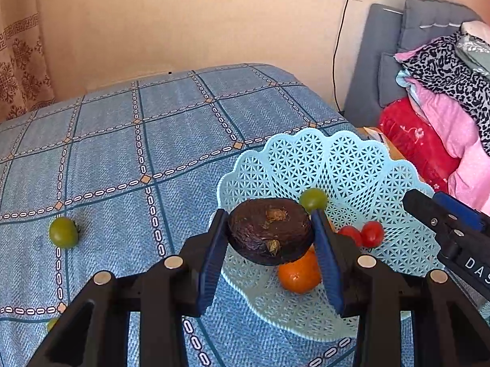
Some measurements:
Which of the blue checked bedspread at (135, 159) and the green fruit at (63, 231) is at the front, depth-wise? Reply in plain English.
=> Between the blue checked bedspread at (135, 159) and the green fruit at (63, 231), the one closer to the camera is the green fruit.
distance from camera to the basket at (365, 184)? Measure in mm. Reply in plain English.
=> In camera coordinates, the basket at (365, 184) has a depth of 270 millimeters.
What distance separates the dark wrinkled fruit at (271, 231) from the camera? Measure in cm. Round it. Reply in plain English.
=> The estimated depth of the dark wrinkled fruit at (271, 231) from the camera is 10 centimeters.
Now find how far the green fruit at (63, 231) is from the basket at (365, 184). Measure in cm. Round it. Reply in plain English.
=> Going straight from the basket at (365, 184) to the green fruit at (63, 231) covers 34 centimeters.
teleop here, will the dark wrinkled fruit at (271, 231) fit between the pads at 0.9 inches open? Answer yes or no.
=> no
